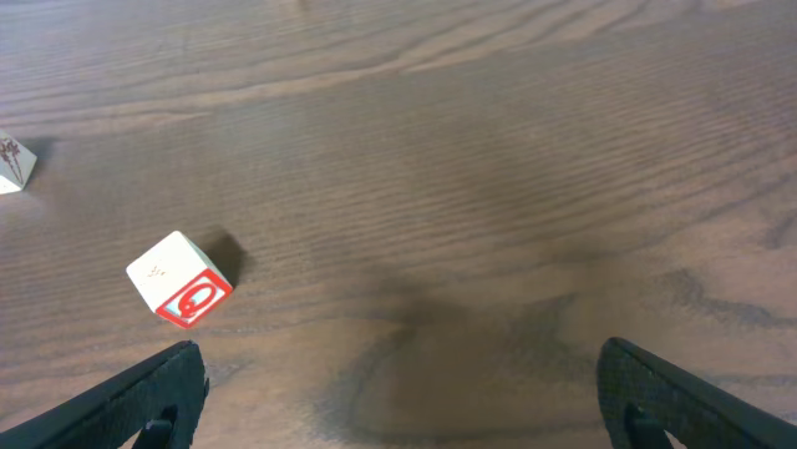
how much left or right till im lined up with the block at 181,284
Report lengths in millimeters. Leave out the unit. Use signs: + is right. -100
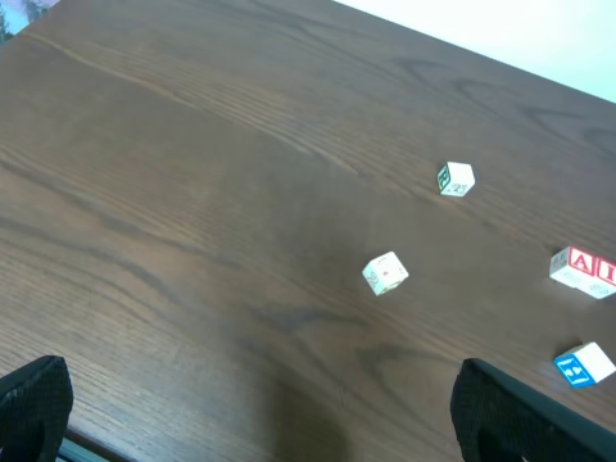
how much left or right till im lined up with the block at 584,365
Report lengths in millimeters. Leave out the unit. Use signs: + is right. 312
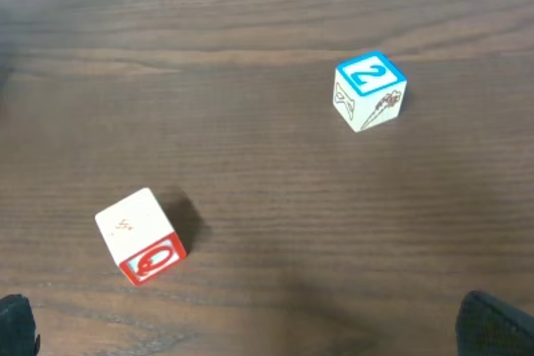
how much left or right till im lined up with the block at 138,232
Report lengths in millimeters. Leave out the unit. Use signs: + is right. -48
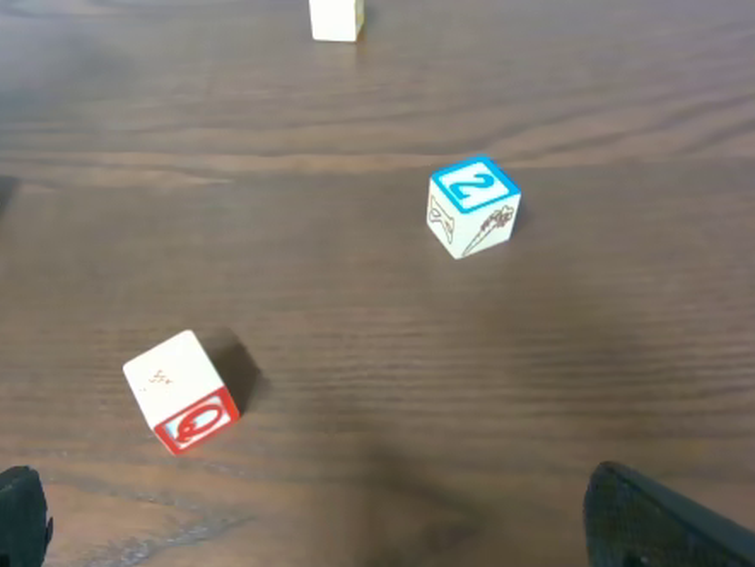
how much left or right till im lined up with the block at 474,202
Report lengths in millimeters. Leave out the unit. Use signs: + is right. 70
